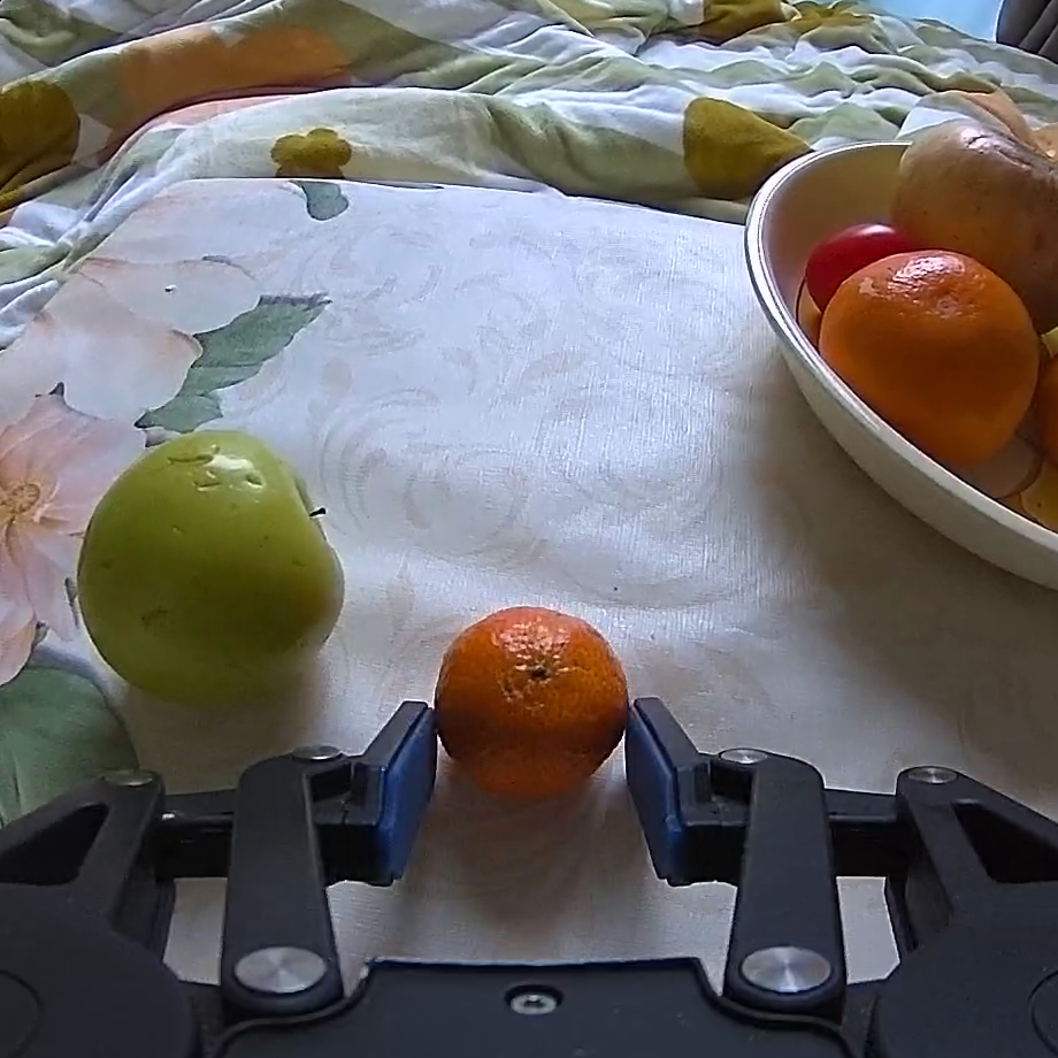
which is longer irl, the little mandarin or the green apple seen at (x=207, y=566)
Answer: The green apple.
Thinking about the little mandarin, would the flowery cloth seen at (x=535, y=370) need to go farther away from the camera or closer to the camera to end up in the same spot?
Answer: Closer.
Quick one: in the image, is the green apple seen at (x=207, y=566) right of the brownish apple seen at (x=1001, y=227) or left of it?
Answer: Left.
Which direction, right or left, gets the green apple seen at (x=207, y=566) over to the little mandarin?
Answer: Right.
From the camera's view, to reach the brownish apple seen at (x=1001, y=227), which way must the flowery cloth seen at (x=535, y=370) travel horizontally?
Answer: Right.
